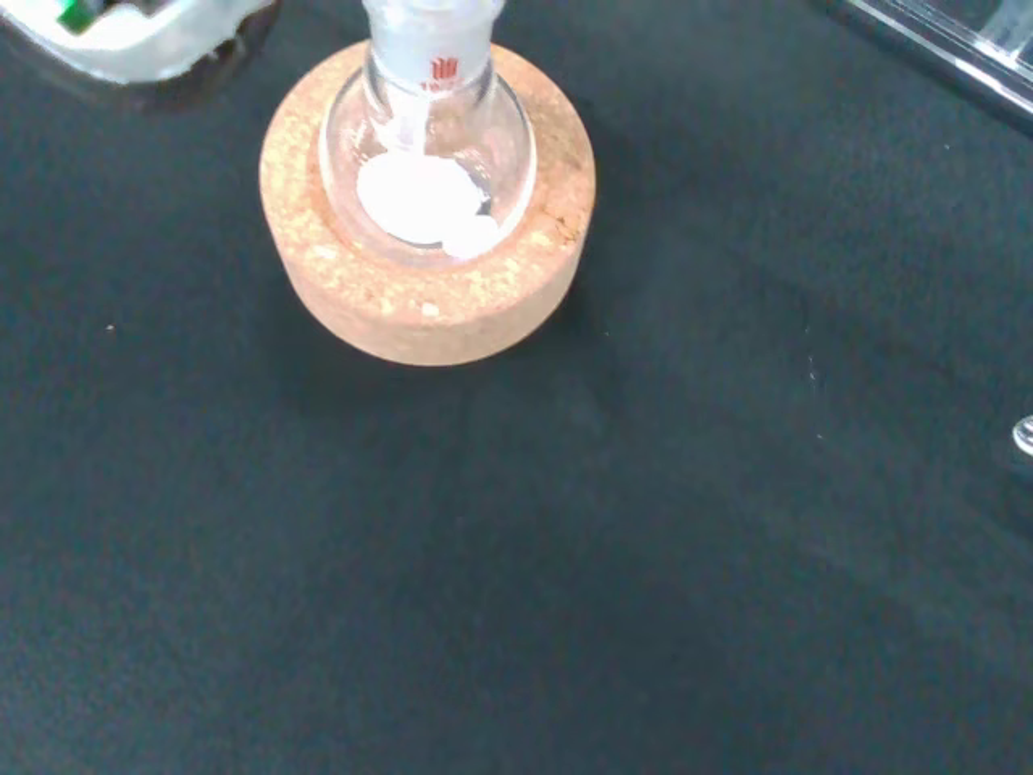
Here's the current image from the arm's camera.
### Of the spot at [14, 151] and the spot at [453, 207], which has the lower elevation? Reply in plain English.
The spot at [14, 151] is lower.

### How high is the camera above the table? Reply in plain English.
The camera is at 23.2 centimeters.

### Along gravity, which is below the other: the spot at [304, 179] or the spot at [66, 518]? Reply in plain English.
It's the spot at [66, 518].

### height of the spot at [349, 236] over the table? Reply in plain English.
It's 3.0 centimeters up.

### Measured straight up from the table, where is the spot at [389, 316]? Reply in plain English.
Its height is 2.7 centimeters.

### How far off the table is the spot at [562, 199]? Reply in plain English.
It's 3.0 centimeters up.

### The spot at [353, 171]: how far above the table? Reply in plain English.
It's 3.7 centimeters up.

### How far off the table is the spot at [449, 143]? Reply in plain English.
It's 5.0 centimeters up.

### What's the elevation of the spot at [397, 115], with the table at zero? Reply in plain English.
It's 5.8 centimeters up.

